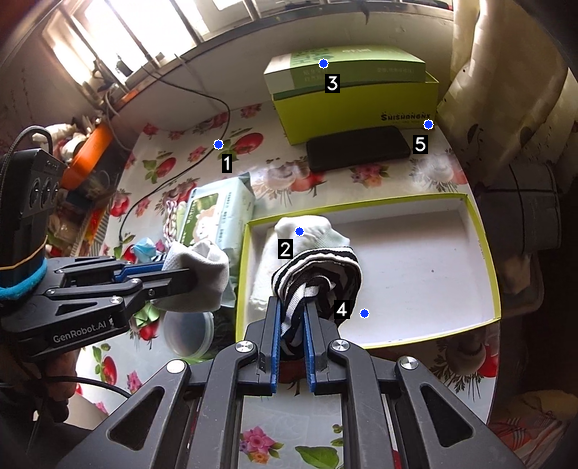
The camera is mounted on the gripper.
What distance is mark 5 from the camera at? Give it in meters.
0.295
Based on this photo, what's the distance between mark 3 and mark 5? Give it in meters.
0.214
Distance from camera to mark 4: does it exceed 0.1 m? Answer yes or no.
yes
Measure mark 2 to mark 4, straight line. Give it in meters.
0.110
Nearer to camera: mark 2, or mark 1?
mark 2
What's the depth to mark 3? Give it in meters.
0.228
